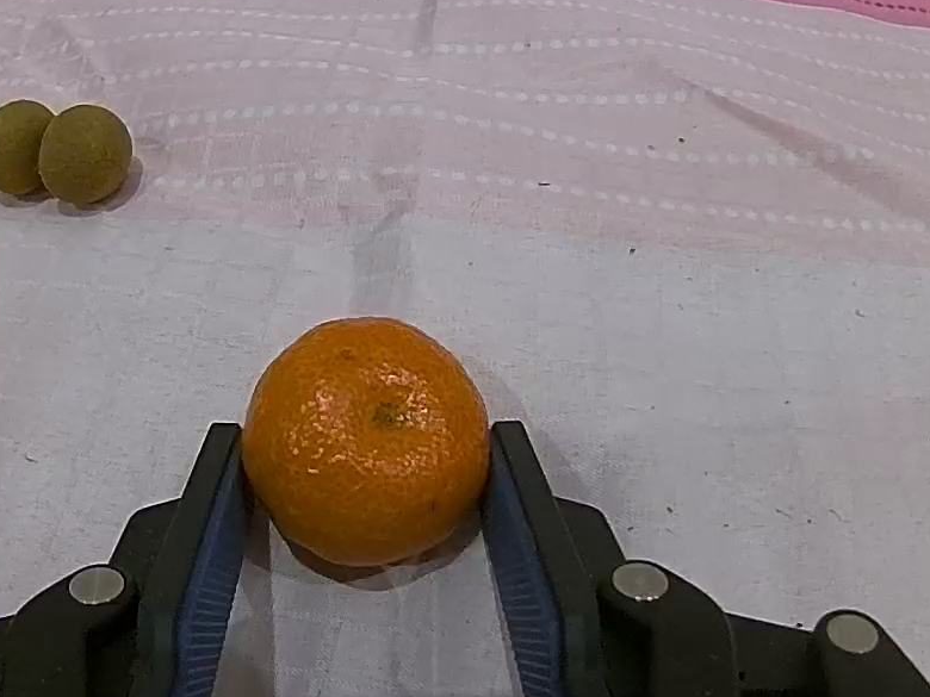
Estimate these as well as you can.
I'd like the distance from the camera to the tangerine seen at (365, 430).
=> 101 mm
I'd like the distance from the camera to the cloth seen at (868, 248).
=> 146 mm
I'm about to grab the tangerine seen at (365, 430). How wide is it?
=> 36 mm
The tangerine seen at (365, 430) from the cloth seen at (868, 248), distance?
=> 131 mm
